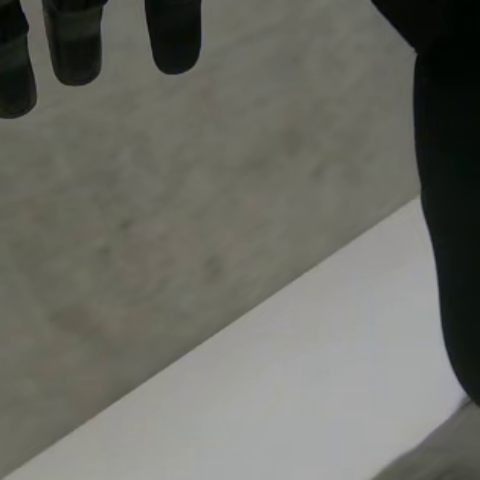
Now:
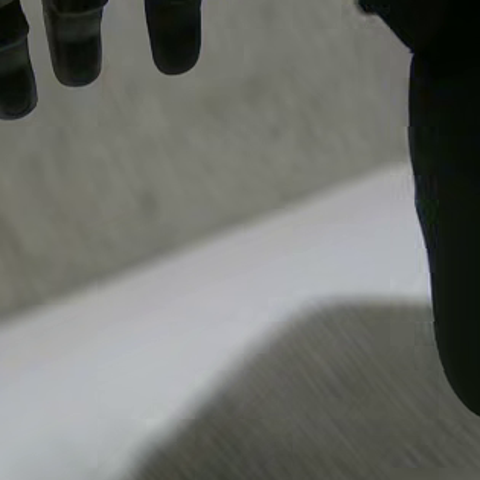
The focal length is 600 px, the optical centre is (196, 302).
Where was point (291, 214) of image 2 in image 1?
[349, 251]
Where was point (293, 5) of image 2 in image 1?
[311, 55]
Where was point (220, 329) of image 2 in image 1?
[322, 383]
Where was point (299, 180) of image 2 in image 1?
[349, 216]
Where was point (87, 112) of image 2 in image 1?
[142, 195]
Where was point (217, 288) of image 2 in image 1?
[302, 340]
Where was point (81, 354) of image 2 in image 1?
[189, 428]
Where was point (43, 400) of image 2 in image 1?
out of view
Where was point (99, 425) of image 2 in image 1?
out of view
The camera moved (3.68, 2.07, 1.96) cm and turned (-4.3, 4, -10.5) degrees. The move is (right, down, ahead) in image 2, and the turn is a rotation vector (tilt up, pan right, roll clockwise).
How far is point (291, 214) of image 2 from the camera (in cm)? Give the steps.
Same point in image 1: (349, 251)
Lens distortion: small
Corrected for the turn = (349, 251) rotated by (4.3, -4, 10.5) degrees = (317, 231)
Parallax in x = 317 - 291 = 26 px
Pixels from centre = 317 - 196 = 121 px
Depth = (focal length * move right - pixels from centre * move ahead) / parallax = (600 * 3.68 - 121 * 1.96) / 26 = (2208 - 237.16) / 26 = 1970.84 / 26 = 75.8 cm
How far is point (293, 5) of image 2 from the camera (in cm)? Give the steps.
Same point in image 1: (311, 55)
Lens distortion: small
Corrected for the turn = (311, 55) rotated by (4.3, -4, 10.5) degrees = (319, 27)
Parallax in x = 319 - 293 = 26 px
Pixels from centre = 319 - 196 = 123 px
Depth = (focal length * move right - pixels from centre * move ahead) / parallax = (600 * 3.68 - 123 * 1.96) / 26 = (2208 - 241.08) / 26 = 1966.92 / 26 = 75.7 cm
